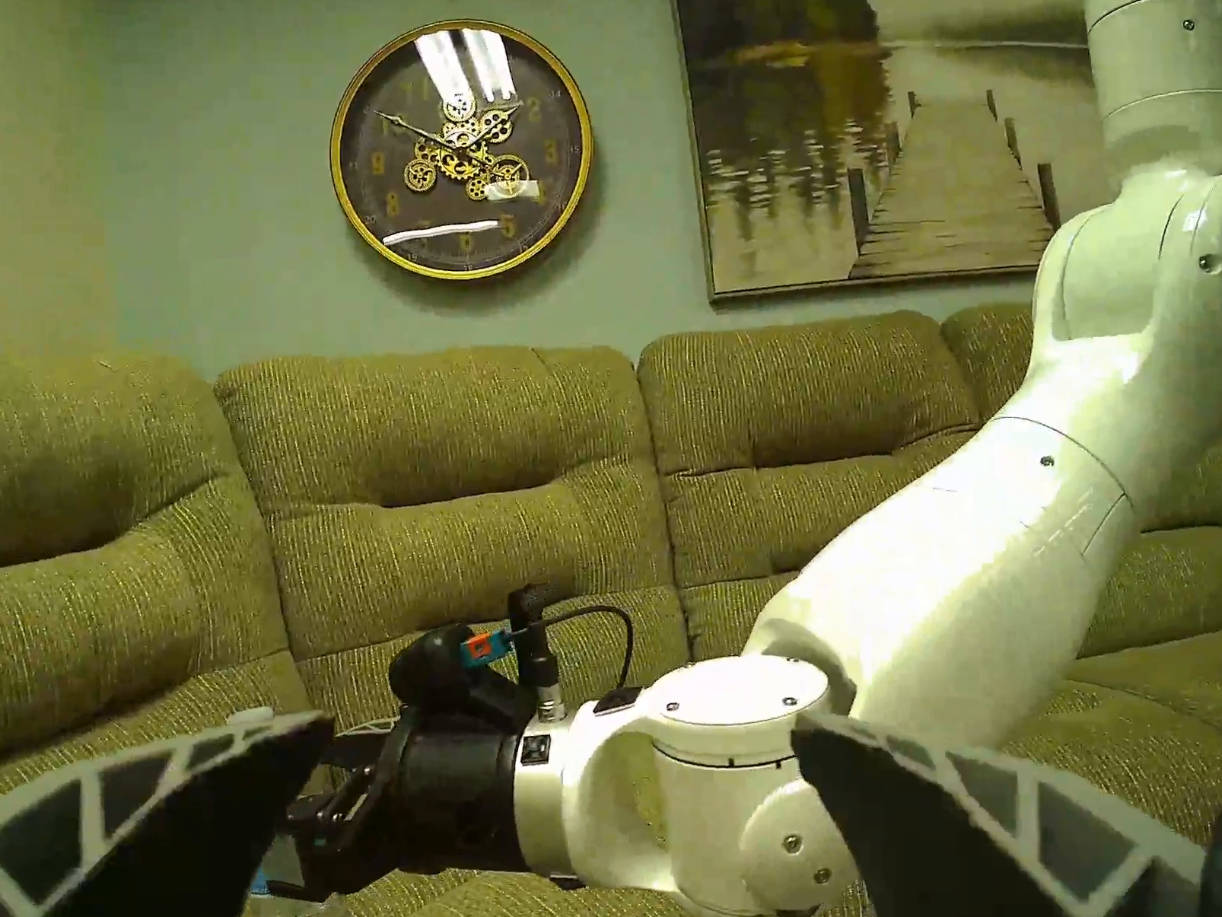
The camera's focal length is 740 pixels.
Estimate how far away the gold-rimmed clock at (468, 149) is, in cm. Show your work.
Actual span ~ 59.4 cm
Opposite edges: (331, 149), (592, 149)
Apparent span = 592 - 331 = 261 px
Depth = focal length * actual span / apparent span = 740 * 59.4 / 261 = 168.4 cm
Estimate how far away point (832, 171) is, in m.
1.622
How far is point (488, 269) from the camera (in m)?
1.637
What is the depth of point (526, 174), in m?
1.639
